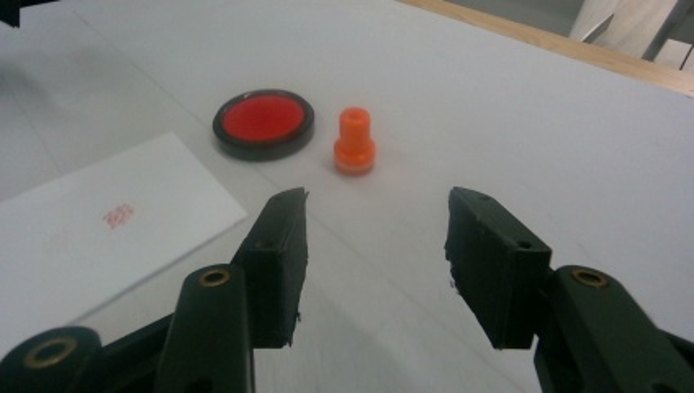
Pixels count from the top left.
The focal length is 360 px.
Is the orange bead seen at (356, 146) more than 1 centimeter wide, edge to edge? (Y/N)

Y

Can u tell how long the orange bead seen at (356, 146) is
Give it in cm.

4.0 centimeters

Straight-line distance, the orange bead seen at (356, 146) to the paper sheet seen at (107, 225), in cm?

14.5 centimeters

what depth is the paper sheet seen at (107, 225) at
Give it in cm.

19.4 centimeters

